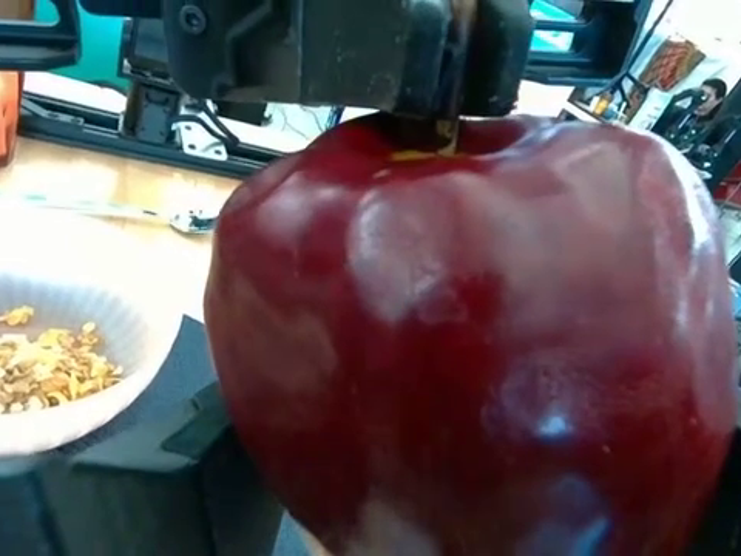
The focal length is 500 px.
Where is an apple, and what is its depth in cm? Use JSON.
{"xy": [471, 309], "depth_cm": 5.6}
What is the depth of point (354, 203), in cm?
6.1
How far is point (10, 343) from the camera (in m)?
0.30
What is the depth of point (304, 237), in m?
0.06
